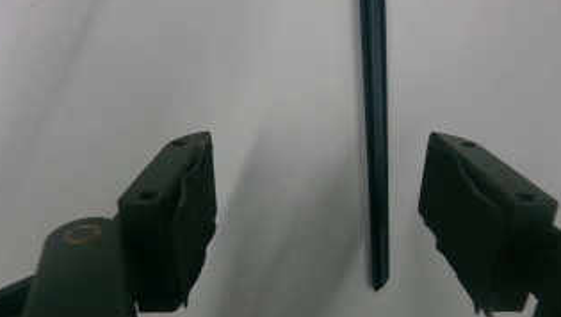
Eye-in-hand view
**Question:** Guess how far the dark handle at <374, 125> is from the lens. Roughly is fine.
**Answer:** 13 cm

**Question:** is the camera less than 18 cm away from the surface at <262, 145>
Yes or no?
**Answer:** yes

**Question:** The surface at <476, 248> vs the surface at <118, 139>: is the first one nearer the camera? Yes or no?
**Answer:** yes

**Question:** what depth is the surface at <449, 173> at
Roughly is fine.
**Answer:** 9 cm

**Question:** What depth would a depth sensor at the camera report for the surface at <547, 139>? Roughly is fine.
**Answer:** 13 cm

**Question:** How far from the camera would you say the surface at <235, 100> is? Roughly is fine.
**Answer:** 13 cm

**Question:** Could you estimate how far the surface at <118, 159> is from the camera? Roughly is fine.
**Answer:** 12 cm

